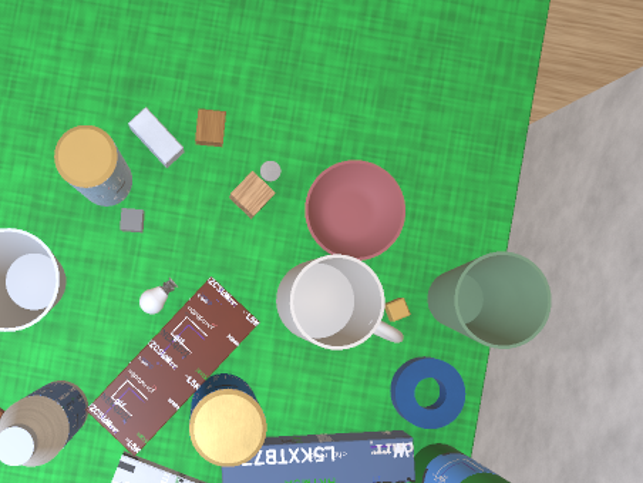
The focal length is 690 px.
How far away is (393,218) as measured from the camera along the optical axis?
28.25 inches

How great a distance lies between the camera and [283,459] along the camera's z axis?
661mm

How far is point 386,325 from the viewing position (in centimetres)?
62.9

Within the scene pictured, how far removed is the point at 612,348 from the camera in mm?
1015

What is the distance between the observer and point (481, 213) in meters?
0.753

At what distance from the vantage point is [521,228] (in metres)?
1.372

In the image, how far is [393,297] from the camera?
28.76 inches

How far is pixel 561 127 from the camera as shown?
4.276 feet

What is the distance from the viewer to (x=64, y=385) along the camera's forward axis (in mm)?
641
